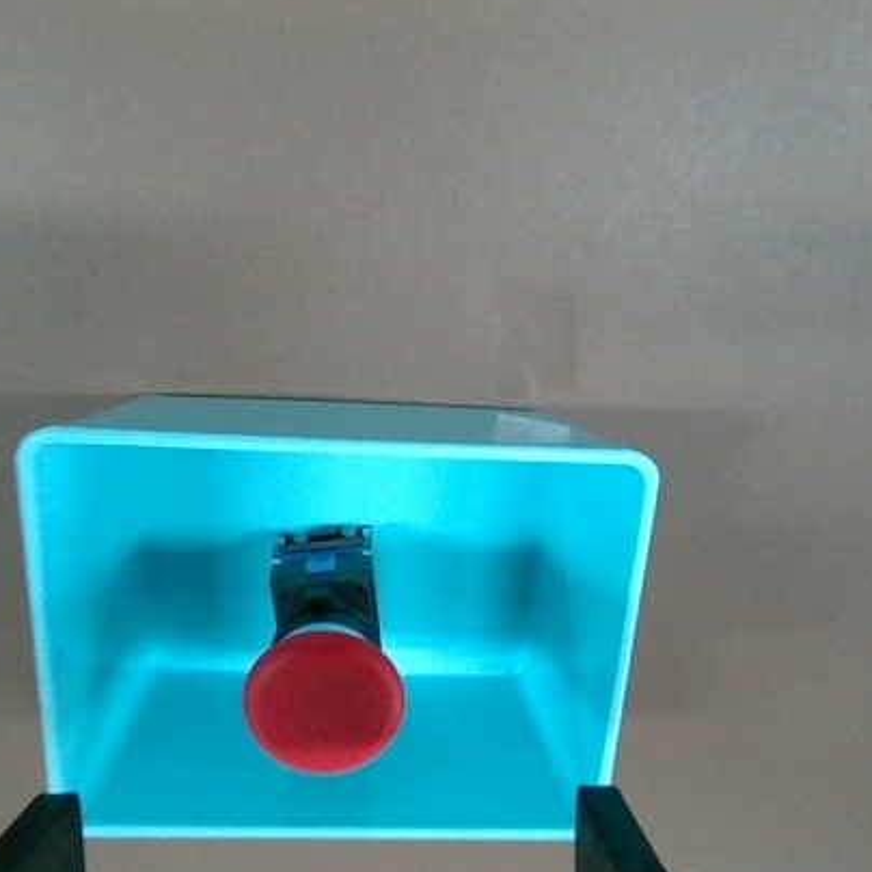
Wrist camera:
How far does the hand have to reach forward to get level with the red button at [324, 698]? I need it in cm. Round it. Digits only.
3
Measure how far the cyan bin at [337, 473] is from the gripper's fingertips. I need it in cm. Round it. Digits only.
12
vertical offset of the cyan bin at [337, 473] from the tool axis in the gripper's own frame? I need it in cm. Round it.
6 up
